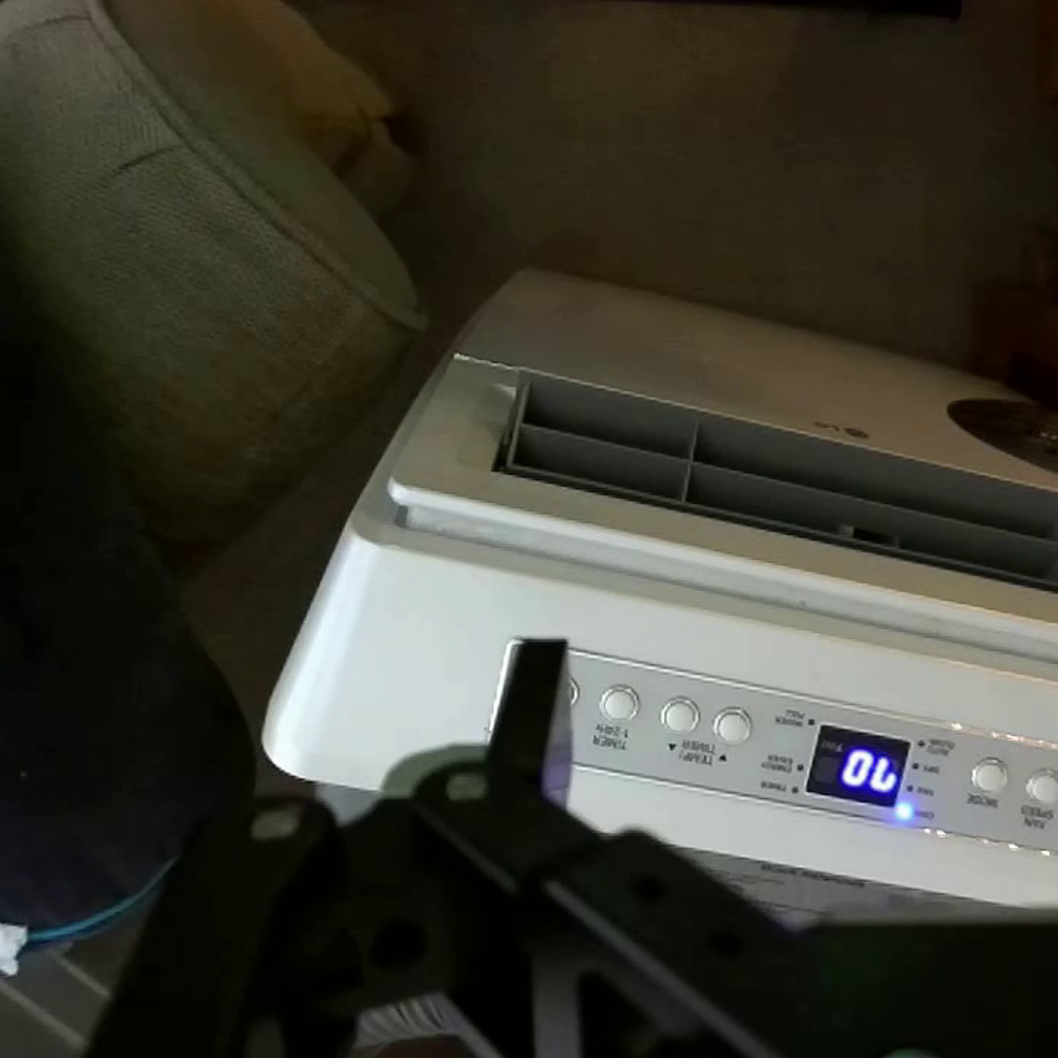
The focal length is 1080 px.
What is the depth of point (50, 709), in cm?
45.0
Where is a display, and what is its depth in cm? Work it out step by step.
Position in the image: (861, 758)
Edges: (812, 757), (902, 775)
Size in the image = sqrt((902 - 812)^2 + (775 - 757)^2) = 92 px
Actual size: about 4.0 cm
Distance from the camera = focal length * actual size / size in the image = 1080 * 4.0 / 92 = 47.0 cm
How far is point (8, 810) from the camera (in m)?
0.449
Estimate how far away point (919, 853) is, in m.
0.465
